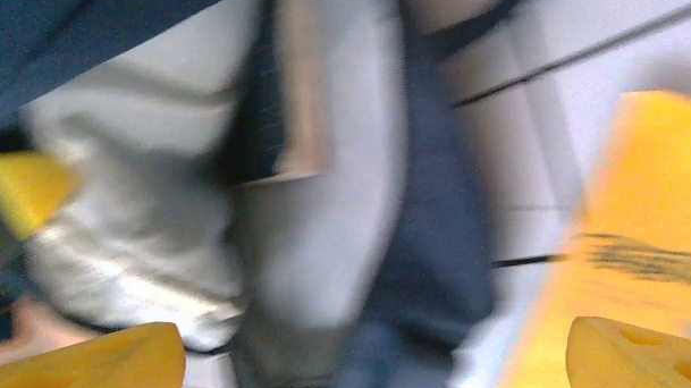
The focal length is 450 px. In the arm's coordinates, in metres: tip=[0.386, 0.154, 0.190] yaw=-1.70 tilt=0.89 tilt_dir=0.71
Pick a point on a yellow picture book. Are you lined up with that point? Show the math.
Yellow picture book: at (643, 263)
Going straight down, the gripper lands at: (602, 267)
Offset right in the image: about 0.017 m
Offset up in the image: about 0.002 m
Image right, in the arm's axes = (cos(yaw), sin(yaw)) = (cos(-1.70), sin(-1.70)) = (-0.129, -0.992)
Image up, in the arm's axes = (-sin(yaw), cos(yaw)) = (0.992, -0.129)
Move = offset right * image right + offset up * image up = 0.017 * (-0.129, -0.992) + 0.002 * (0.992, -0.129) = (0.000, -0.017) m
Goal = tip + move = (0.386, 0.154) + (0.000, -0.017) = (0.386, 0.137) m
Length of the move = sqrt(0.000^2 + (-0.017)^2) = 0.017 m
Lined up (within 0.02 m)? 0.017 < 0.02, so yes
